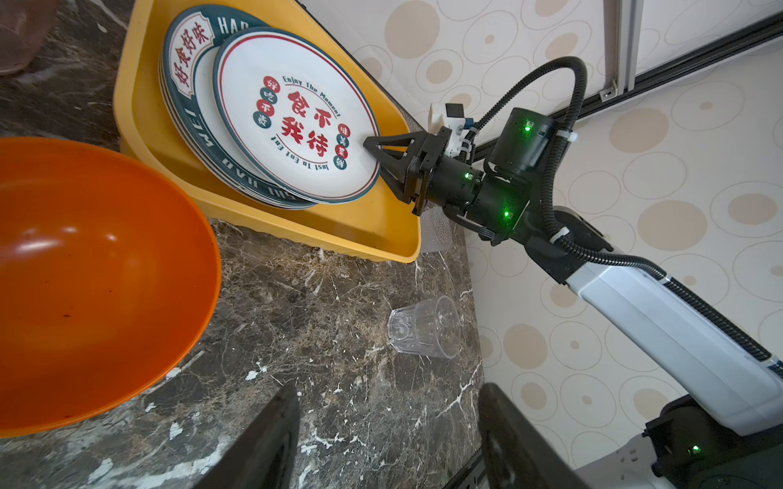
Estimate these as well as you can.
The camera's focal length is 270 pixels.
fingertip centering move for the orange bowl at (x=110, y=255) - left 16.3 centimetres; up 0.9 centimetres
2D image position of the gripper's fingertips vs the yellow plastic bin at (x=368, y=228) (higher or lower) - lower
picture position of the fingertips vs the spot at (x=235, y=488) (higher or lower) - higher
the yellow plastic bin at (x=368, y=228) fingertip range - 35.5 centimetres
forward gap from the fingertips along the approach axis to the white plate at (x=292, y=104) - 28.9 centimetres
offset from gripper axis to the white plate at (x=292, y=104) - left 10.5 centimetres; up 8.2 centimetres
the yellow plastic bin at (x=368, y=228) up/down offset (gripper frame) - down 8.7 centimetres
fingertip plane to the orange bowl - 8.4 centimetres
